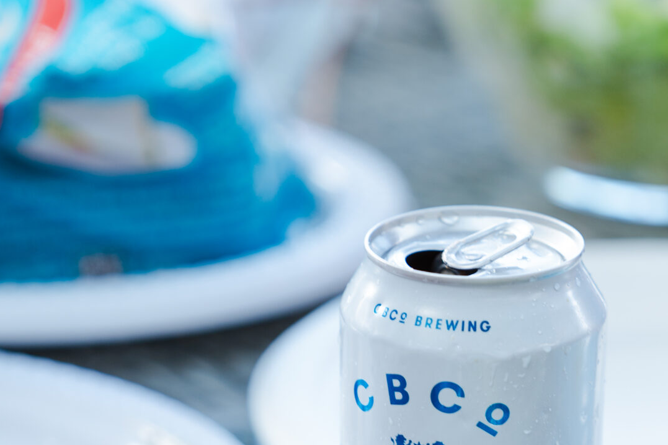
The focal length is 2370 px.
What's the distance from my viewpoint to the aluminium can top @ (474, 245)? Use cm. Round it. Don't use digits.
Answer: Fifty-nine centimetres.
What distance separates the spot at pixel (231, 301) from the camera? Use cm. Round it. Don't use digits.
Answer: Ninety-one centimetres.
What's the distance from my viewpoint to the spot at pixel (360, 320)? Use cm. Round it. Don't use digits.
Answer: Fifty-eight centimetres.
